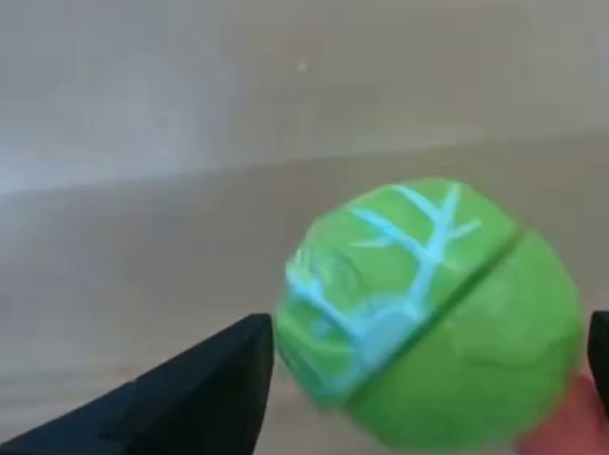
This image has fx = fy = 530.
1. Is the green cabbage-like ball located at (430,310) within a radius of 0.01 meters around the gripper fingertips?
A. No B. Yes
A
